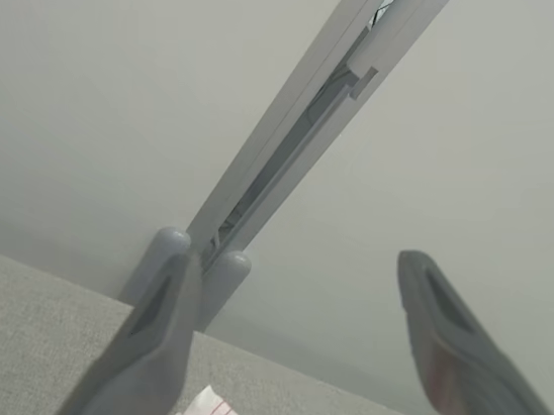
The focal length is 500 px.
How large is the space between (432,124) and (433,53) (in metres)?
0.07

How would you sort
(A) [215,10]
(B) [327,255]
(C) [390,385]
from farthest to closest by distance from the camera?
(C) [390,385] → (B) [327,255] → (A) [215,10]

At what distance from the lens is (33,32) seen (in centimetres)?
39.7

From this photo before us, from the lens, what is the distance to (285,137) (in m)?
0.46

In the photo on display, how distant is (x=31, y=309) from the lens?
274mm

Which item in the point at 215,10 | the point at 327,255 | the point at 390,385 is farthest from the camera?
the point at 390,385

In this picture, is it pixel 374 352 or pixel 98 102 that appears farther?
pixel 374 352

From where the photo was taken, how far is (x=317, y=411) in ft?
1.11

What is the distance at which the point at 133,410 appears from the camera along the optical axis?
0.07m

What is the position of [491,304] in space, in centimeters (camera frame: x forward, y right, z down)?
(57.5, 25.0, 11.4)

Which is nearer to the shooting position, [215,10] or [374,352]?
[215,10]

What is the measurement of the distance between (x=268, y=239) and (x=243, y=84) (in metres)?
0.18

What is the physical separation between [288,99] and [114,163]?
16.9cm

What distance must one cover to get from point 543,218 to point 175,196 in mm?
372

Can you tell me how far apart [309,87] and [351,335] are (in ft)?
1.07

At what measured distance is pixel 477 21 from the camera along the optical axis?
0.39 metres

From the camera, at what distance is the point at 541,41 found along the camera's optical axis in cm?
39.9

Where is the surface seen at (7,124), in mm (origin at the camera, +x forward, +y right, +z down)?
(444, -234, -72)

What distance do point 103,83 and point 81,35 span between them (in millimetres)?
41

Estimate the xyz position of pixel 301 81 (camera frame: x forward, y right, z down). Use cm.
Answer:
(42.1, 2.0, -10.6)

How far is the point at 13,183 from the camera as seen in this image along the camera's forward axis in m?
0.48

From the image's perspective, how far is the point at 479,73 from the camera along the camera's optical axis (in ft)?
1.37
